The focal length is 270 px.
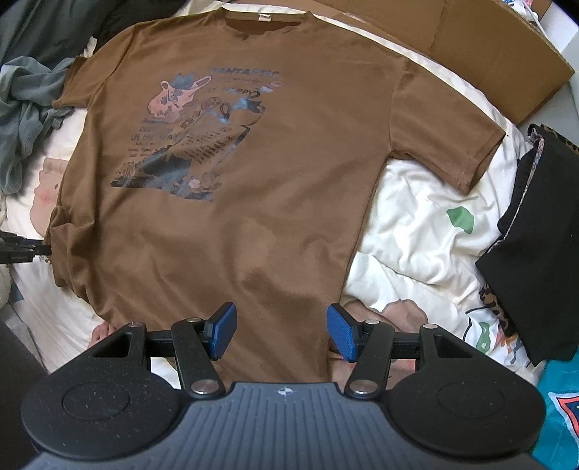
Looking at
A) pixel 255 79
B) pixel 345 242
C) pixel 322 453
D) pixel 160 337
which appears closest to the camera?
pixel 322 453

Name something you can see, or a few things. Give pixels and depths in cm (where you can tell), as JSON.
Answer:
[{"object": "T-shirt", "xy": [235, 181], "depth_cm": 33.1}, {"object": "white quilt", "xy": [416, 217], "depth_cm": 31.0}, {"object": "black garment", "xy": [536, 235]}]

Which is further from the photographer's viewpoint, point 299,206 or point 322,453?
point 299,206

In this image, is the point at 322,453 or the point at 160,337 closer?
the point at 322,453

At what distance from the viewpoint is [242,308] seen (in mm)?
298

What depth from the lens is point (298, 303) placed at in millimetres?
295

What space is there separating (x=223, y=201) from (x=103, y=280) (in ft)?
0.682

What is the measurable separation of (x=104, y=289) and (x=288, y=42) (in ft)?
1.662

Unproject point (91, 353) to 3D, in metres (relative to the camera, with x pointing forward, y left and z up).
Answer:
(0.062, 0.062, -0.034)

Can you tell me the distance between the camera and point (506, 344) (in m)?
0.259

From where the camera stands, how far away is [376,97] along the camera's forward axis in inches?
13.48

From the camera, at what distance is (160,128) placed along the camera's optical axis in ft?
1.167

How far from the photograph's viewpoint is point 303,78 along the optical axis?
1.214 feet

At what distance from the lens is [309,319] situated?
29.3cm

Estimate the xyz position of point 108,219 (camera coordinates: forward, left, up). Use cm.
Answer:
(32.4, 26.2, 3.8)

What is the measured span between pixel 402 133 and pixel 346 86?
116mm

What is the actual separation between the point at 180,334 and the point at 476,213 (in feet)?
1.199

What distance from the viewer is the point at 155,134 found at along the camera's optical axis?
1.157ft
